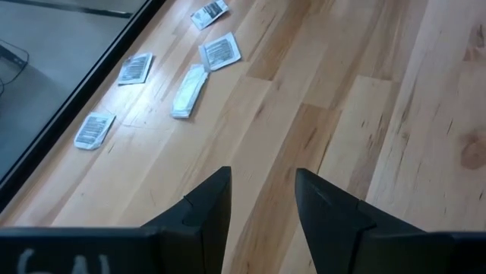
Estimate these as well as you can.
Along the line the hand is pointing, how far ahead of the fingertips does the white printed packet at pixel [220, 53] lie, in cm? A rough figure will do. 26 cm
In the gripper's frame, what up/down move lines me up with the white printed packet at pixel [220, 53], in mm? 50 mm up
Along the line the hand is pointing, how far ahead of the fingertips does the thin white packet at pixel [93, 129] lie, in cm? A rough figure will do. 23 cm
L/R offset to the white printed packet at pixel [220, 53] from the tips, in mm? 44 mm left
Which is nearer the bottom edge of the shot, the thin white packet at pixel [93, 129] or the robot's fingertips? the robot's fingertips
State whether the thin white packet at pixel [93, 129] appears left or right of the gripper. left
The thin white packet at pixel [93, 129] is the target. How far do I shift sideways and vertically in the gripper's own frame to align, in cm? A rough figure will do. 22 cm left; 5 cm down
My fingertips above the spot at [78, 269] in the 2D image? yes
